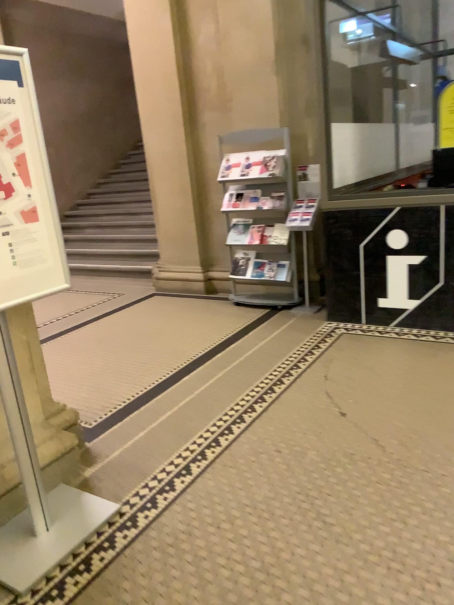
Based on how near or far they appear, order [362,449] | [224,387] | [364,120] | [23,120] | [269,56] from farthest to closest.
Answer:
[364,120] → [269,56] → [224,387] → [362,449] → [23,120]

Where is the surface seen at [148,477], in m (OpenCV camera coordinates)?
(-0.35, 0.84, 2.30)

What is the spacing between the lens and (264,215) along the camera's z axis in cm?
449

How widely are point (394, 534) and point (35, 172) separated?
1838 mm

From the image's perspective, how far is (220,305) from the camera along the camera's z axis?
494 centimetres

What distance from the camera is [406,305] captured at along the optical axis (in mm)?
3750

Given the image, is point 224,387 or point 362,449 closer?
point 362,449

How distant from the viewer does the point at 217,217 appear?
4953mm

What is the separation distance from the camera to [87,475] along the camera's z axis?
2.37 metres

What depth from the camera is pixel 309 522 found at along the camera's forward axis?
1.92 m

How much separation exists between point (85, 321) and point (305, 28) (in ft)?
10.6

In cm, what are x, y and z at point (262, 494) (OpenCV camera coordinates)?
(15, 84, 212)

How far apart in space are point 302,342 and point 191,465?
5.39 feet

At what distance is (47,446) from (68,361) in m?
1.70

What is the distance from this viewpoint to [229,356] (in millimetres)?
3633

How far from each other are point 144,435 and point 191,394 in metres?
0.49

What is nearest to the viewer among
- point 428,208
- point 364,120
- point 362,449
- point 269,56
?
point 362,449

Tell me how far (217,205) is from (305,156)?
96 centimetres

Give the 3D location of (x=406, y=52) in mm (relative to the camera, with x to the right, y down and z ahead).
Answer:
(1547, -2088, 4285)

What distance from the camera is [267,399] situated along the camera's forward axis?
294 centimetres

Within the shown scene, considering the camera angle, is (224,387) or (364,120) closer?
(224,387)

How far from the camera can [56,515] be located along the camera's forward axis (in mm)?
2053

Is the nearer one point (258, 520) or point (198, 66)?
point (258, 520)
